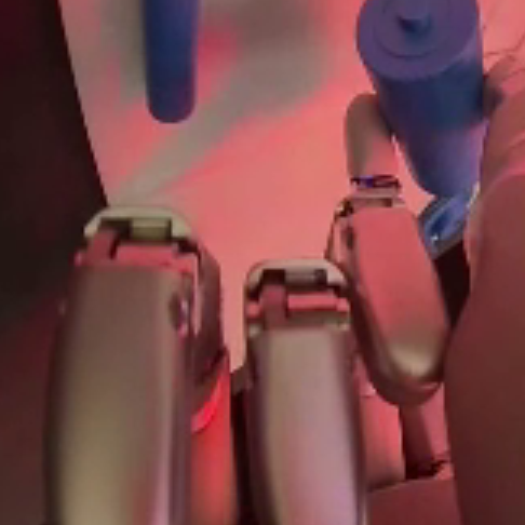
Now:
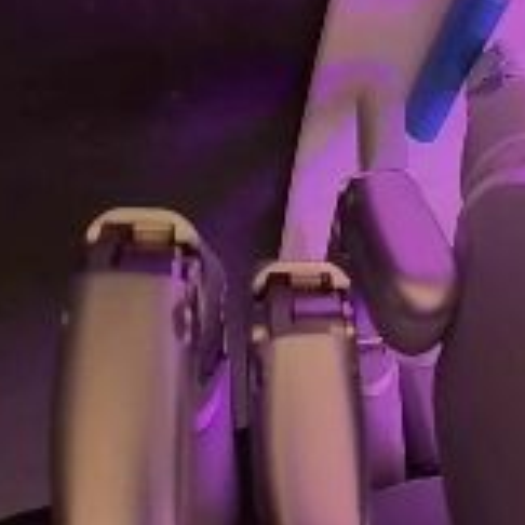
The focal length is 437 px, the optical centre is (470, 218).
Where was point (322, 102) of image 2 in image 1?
[99, 83]
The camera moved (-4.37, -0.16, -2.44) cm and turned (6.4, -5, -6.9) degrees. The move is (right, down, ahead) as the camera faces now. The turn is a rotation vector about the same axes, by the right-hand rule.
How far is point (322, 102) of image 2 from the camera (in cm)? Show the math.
In image 1: (99, 83)
Lens distortion: too large to triangulate
Depth ≈ 12.8 cm
